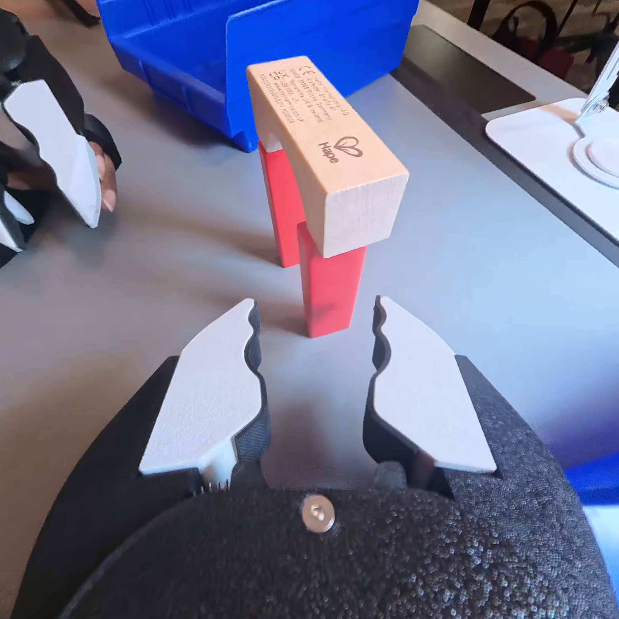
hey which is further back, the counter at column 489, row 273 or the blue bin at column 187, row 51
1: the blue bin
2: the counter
1
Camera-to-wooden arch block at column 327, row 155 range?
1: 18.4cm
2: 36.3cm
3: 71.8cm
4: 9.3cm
4
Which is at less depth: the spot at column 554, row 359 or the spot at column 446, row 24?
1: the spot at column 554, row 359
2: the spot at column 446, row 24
1
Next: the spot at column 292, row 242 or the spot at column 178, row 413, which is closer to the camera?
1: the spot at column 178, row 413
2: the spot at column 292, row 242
1
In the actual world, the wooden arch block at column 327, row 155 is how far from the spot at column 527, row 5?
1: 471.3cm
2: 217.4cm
2
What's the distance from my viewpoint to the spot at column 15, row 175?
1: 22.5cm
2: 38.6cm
1
